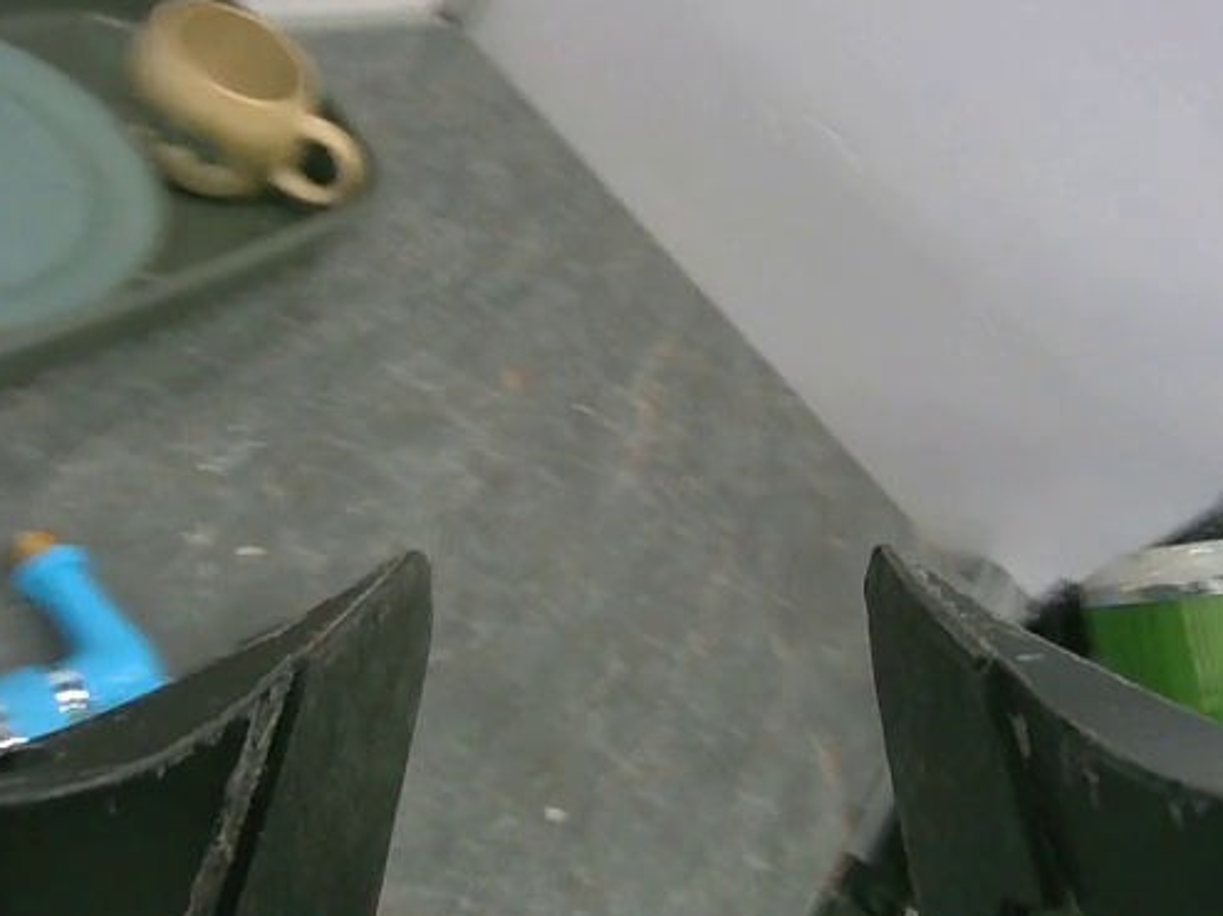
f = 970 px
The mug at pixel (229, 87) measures 11 centimeters across.
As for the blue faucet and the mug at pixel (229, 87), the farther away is the mug.
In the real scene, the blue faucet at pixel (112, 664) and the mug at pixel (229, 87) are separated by 36 centimeters, point to point.
